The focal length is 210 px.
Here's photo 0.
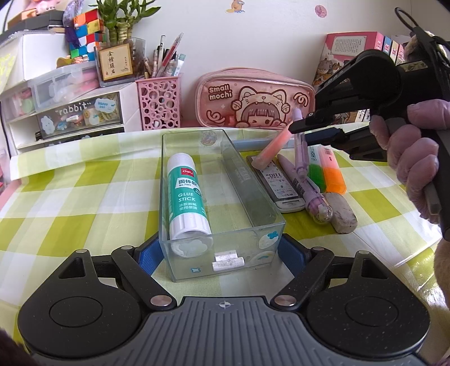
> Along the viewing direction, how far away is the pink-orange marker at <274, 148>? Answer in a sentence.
I'd say 25 cm.
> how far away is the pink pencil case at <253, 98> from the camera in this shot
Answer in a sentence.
I'd estimate 32 cm.
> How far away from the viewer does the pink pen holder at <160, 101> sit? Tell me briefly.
Roughly 33 cm from the viewpoint.
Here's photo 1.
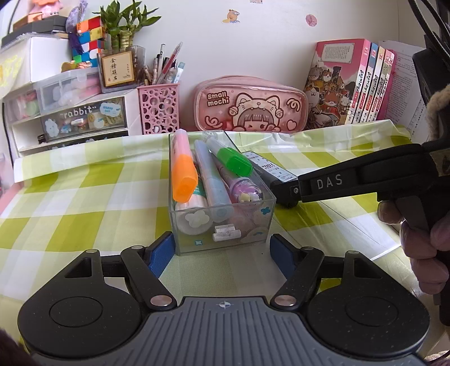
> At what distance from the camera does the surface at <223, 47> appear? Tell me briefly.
About 36 cm.
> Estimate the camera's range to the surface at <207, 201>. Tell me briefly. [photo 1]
15 cm, roughly.
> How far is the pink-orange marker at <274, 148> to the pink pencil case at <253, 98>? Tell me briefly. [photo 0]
Best guess: 13 cm.
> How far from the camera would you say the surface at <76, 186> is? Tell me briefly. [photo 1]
Maybe 23 cm.
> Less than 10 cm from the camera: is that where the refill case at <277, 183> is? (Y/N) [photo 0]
N.
